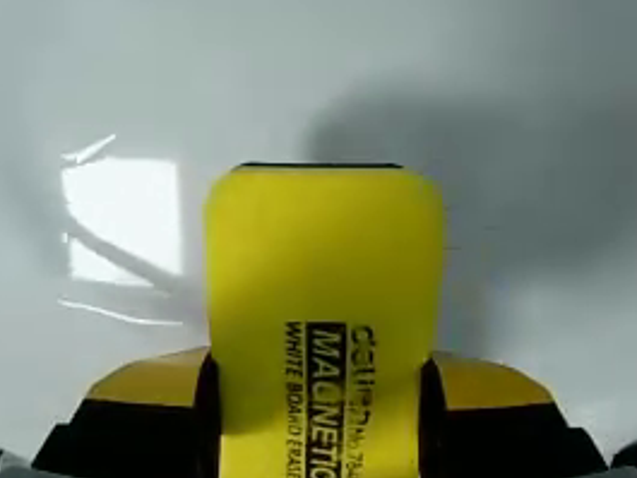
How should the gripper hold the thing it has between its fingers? Firmly, by its two long sides.
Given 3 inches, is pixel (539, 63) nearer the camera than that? no
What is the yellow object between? The yellow object is between the two gripper fingers.
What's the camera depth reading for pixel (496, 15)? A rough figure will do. 6 inches
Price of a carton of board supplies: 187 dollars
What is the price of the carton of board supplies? The carton of board supplies costs 187 dollars.
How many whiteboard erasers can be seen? There is one whiteboard eraser.
